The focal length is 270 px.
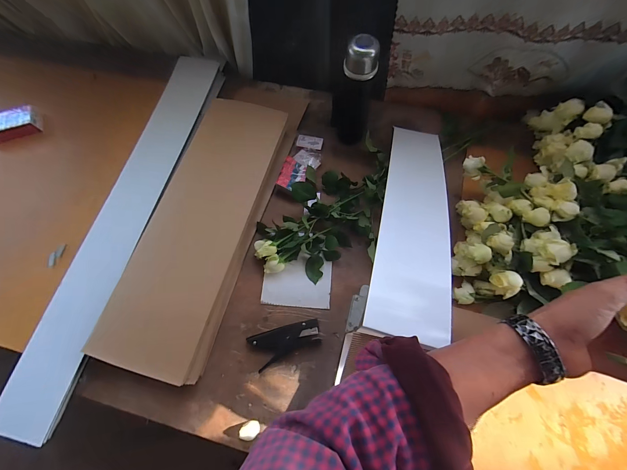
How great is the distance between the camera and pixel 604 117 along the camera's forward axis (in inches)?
21.96

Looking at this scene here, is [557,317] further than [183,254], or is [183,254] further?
[183,254]

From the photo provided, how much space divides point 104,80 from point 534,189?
1.237m

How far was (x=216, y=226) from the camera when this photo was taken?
29.89 inches

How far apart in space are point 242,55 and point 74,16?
545 mm

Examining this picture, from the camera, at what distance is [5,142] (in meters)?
0.794

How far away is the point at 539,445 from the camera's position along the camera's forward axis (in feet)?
1.678

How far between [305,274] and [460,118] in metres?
0.581

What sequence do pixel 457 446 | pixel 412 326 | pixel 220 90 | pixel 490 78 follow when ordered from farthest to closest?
1. pixel 220 90
2. pixel 490 78
3. pixel 412 326
4. pixel 457 446

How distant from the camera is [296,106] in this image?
791 mm

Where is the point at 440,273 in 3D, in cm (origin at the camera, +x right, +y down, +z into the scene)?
(19.9, 6.1, 43.4)

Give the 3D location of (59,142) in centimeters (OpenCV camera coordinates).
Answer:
(-78.6, -28.4, 84.7)

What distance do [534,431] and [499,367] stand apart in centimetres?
43.5

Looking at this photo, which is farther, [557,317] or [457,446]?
[557,317]

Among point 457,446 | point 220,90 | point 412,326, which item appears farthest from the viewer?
point 220,90

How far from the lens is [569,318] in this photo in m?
0.245

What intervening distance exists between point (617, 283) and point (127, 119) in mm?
1200

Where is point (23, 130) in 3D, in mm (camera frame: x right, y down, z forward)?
(-842, -304, 797)

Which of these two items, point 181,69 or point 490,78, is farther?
point 181,69

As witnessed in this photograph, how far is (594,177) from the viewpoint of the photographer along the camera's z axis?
564mm

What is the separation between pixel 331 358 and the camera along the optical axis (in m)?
0.580

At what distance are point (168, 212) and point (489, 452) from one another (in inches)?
32.68

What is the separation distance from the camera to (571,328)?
246mm
